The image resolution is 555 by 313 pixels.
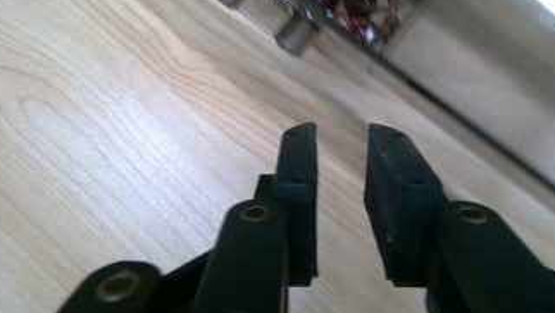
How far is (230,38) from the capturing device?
0.509 ft

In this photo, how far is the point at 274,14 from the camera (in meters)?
0.108

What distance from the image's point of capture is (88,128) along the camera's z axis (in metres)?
0.164

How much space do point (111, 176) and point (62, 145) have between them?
26 millimetres

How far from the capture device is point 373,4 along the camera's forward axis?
14.0 centimetres

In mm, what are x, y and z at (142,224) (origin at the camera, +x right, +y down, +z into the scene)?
(-54, 27, 158)

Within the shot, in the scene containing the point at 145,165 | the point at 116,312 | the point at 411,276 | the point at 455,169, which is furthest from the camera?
the point at 145,165

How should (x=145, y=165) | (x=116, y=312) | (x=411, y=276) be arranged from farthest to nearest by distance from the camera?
(x=145, y=165) → (x=411, y=276) → (x=116, y=312)

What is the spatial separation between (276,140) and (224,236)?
8.6 centimetres

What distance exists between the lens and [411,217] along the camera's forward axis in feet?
0.240

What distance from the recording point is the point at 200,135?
0.510 feet

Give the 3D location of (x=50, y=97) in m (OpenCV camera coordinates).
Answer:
(-0.096, -0.026, 0.168)

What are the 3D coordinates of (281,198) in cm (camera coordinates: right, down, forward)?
(0.1, 0.8, 7.6)

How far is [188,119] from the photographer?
157 mm

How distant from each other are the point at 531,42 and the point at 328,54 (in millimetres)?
79

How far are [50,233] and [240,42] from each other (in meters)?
0.112

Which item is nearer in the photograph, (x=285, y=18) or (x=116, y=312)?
(x=116, y=312)

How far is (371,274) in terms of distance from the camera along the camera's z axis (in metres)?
0.141

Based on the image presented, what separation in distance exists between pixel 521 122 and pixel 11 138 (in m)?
0.209

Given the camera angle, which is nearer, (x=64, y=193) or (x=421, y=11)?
(x=421, y=11)

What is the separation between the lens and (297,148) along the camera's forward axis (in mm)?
90

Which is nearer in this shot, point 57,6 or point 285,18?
point 285,18

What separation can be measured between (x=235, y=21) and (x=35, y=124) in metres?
0.096
